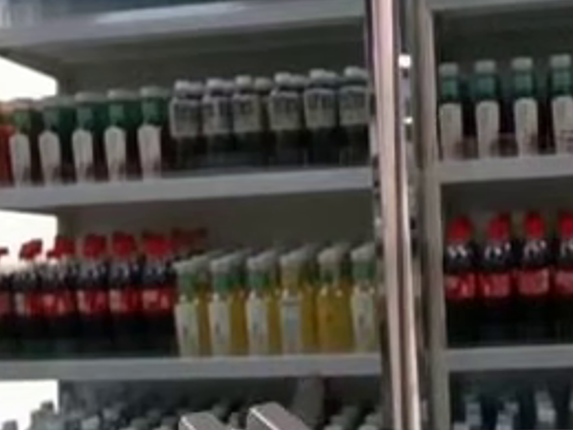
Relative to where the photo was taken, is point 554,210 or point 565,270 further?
point 554,210

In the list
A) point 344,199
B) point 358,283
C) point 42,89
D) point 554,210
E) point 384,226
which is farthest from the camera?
point 42,89

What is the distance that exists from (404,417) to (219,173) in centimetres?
62.1

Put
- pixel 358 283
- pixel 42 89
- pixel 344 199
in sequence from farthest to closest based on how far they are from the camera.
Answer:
1. pixel 42 89
2. pixel 344 199
3. pixel 358 283

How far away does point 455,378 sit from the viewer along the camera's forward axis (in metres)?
1.543

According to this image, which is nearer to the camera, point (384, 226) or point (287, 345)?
point (384, 226)

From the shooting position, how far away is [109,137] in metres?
1.603

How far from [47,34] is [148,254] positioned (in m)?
0.508

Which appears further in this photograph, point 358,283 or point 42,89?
point 42,89

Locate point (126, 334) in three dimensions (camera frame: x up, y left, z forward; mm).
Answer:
(-242, 311, 1579)

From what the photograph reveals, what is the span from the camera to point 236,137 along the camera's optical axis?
1533 millimetres

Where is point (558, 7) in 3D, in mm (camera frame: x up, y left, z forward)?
(422, -546, 1406)

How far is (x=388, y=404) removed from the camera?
1.291 m

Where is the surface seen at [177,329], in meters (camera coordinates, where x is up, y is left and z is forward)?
(-0.230, 0.209, 1.542)

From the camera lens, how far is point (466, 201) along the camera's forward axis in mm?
1627

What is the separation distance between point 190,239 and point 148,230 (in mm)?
247

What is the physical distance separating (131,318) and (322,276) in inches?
15.91

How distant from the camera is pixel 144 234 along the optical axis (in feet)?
5.980

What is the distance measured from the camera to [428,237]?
54.67 inches

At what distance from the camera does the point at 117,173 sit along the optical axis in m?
1.607

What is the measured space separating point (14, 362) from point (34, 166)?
0.405 meters

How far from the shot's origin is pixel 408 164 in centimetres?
129.6

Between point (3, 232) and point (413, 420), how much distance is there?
5.138ft
